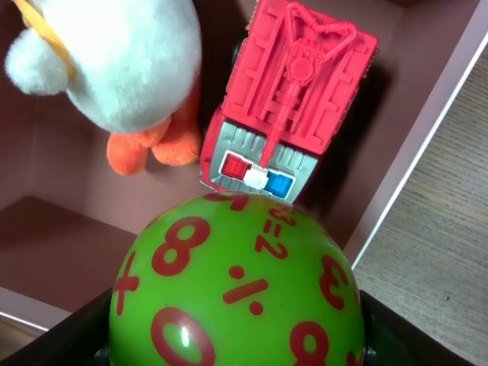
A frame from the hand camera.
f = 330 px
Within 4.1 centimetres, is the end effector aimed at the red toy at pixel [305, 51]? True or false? false
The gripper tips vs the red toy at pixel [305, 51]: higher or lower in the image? lower
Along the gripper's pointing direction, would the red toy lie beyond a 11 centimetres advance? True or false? false
